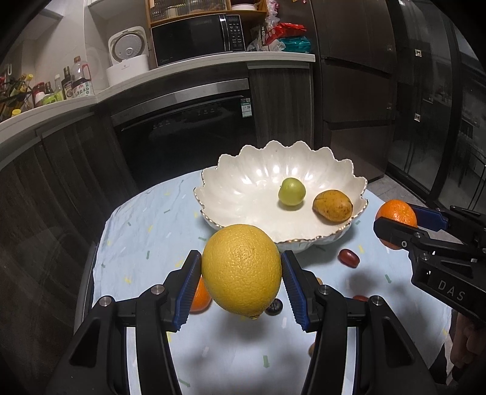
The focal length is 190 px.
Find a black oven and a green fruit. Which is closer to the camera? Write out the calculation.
Black oven: pixel (169, 136), depth ~ 69.4 cm
Green fruit: pixel (292, 190), depth ~ 29.7 cm
Depths: 29.7 < 69.4
Answer: green fruit
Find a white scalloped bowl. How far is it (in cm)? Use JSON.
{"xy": [238, 191], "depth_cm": 37.1}
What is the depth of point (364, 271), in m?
0.205
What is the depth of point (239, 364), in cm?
14.5
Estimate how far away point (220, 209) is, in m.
0.313
